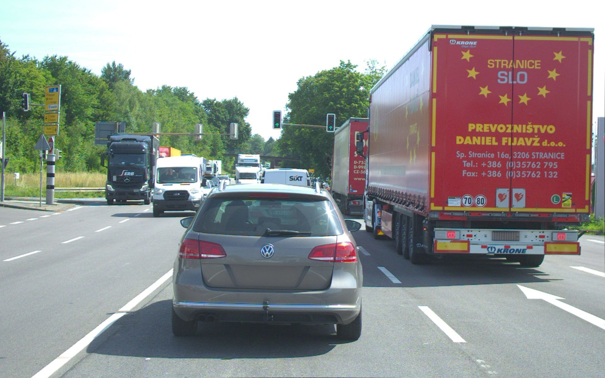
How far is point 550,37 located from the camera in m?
16.7

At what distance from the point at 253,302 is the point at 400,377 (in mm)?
1423

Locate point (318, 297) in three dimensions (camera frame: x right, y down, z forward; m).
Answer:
(0.15, 0.93, 9.06)

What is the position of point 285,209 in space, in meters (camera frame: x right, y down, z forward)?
(-0.13, 0.20, 9.21)

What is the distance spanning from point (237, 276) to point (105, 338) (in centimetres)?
179

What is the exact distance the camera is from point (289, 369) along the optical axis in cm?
866

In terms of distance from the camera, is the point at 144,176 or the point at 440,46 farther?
the point at 144,176

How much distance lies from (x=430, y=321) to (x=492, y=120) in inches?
225

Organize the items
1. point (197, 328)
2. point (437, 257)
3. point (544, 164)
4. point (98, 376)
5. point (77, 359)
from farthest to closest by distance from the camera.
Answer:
point (437, 257) → point (544, 164) → point (197, 328) → point (77, 359) → point (98, 376)

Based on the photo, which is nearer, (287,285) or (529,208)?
(287,285)

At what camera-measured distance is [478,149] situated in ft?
54.9

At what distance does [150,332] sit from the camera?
10445 mm

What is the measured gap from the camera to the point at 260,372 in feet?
27.7

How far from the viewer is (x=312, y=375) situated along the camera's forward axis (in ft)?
27.4

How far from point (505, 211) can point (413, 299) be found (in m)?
3.40

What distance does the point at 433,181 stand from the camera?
1710 cm

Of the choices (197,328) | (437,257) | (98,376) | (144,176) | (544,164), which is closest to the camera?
(98,376)

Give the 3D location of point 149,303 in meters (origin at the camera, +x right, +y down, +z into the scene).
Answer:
(-1.81, 1.41, 12.94)

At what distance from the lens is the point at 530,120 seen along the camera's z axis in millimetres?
16714

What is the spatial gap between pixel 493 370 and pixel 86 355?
3393 mm

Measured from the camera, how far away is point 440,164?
16.5m

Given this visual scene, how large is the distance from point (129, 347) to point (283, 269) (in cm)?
162

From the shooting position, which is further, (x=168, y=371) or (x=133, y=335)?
(x=133, y=335)
